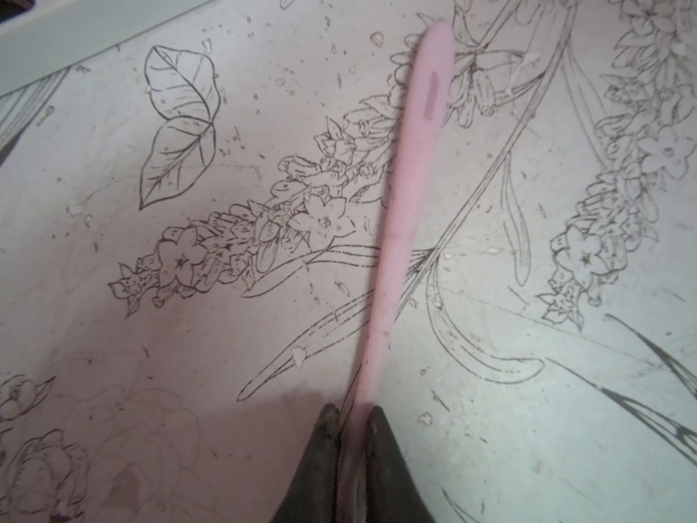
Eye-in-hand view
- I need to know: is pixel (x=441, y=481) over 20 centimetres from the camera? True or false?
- False.
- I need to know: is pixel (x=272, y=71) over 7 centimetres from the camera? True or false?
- True.
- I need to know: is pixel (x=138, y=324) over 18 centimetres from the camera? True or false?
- False.
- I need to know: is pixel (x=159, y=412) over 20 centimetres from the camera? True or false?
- False.
